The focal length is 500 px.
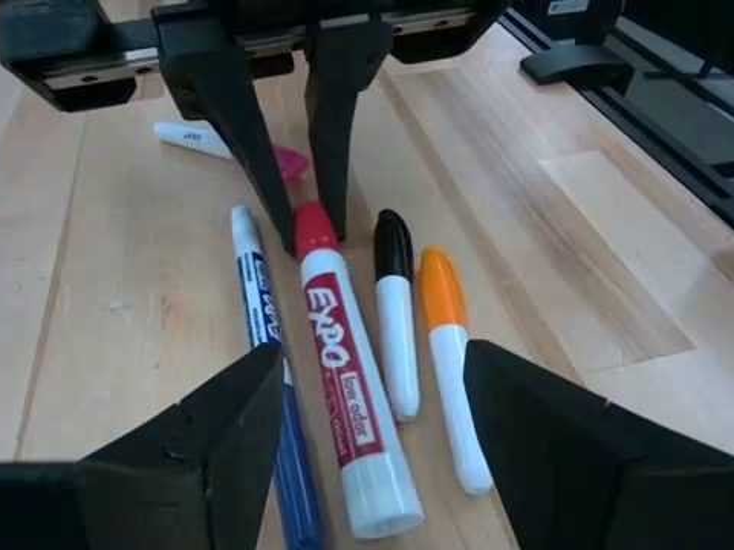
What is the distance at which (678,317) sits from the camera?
181 millimetres

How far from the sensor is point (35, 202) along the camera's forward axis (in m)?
0.22

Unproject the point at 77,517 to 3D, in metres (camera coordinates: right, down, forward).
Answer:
(-0.021, 0.018, 0.034)

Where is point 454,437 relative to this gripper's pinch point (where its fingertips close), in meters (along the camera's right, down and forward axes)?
(0.022, 0.026, 0.031)

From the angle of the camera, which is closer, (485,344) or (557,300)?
(485,344)

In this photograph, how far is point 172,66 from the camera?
16.0cm

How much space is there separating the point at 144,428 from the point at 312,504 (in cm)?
7.5

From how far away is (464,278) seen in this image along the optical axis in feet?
0.63

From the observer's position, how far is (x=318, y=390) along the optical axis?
158mm

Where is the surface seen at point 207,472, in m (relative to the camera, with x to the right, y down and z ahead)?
(-0.019, 0.024, 0.058)

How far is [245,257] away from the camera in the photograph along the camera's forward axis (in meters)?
0.18

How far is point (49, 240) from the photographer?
20.2 centimetres

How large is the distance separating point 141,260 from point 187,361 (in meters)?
0.06

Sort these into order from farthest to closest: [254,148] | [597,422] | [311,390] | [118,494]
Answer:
1. [254,148]
2. [311,390]
3. [597,422]
4. [118,494]

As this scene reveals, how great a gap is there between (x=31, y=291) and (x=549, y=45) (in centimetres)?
32.8

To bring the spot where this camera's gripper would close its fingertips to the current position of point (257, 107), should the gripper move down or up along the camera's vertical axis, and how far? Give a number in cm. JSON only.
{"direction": "up", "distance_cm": 8.1}

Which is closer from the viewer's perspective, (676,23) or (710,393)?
(710,393)

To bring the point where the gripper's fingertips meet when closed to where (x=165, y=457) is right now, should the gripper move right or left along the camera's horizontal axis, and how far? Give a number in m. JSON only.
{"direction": "left", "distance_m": 0.027}

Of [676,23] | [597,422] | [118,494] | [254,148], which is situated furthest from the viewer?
[676,23]

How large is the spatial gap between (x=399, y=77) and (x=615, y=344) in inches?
7.93

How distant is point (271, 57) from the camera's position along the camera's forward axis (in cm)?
20.4

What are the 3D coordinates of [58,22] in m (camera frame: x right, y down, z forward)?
(-0.099, -0.082, 0.152)

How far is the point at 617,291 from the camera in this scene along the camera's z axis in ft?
0.62

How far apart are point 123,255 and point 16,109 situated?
0.16 metres

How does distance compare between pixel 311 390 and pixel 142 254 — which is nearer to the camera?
pixel 311 390

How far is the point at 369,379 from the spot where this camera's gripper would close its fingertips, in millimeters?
34

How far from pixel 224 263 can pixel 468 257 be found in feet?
0.32
